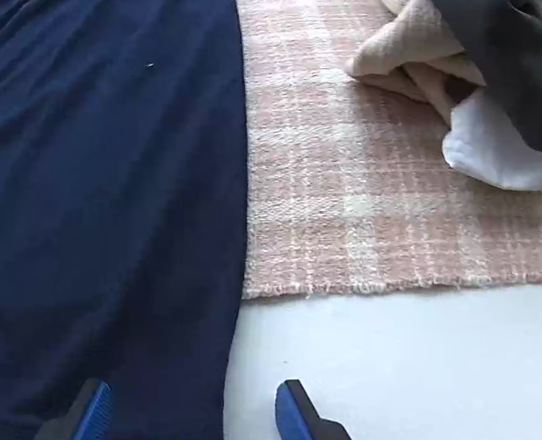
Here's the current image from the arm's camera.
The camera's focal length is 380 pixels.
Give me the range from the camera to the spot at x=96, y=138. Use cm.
17.1 cm
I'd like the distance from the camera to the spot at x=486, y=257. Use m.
0.149 m
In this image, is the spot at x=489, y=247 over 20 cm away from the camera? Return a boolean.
False
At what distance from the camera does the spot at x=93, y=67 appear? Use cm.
19.7 cm
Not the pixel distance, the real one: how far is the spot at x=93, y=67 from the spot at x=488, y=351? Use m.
0.252 m
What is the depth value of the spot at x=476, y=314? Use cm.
14.2 cm
